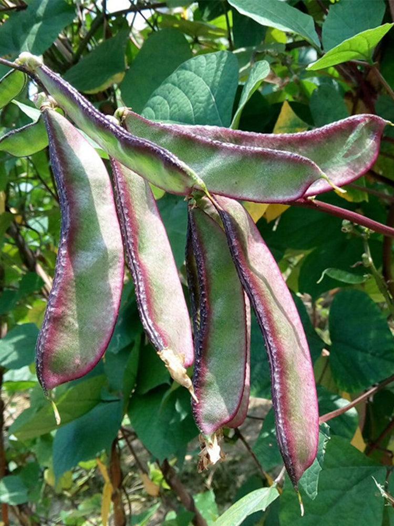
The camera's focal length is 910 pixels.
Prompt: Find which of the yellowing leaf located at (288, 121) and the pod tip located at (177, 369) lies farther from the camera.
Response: yellowing leaf

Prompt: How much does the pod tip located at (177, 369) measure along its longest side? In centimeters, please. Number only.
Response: 1.8

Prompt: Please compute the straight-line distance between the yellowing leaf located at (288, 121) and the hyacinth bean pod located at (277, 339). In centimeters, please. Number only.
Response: 18.1

